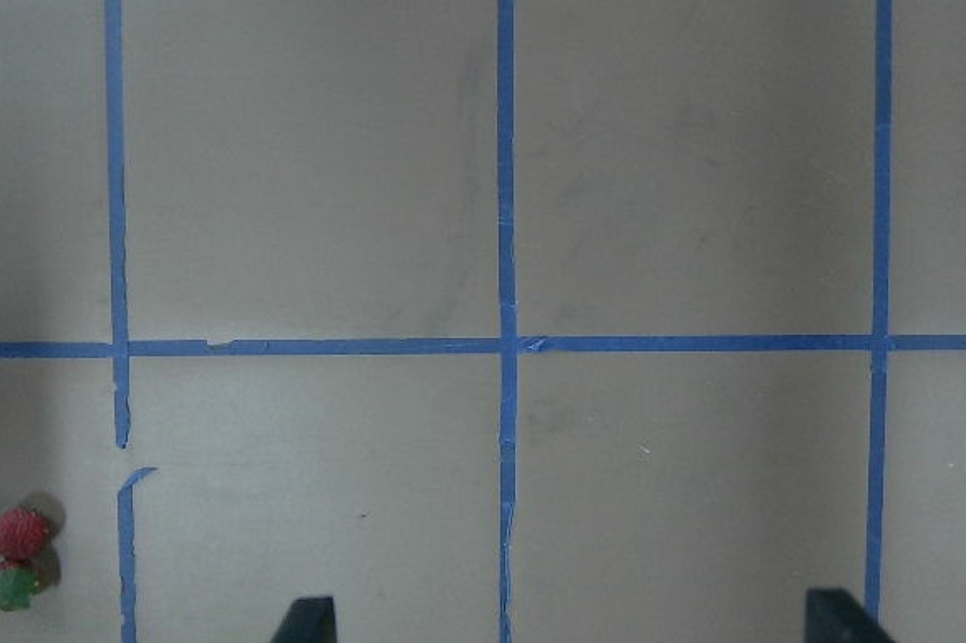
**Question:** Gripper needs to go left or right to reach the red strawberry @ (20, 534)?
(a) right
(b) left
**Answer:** b

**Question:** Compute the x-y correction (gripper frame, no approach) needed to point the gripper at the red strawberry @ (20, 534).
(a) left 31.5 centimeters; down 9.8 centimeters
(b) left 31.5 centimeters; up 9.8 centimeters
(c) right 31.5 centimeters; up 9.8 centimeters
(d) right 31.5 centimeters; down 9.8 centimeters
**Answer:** a

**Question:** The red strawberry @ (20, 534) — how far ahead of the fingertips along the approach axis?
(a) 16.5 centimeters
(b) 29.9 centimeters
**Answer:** b

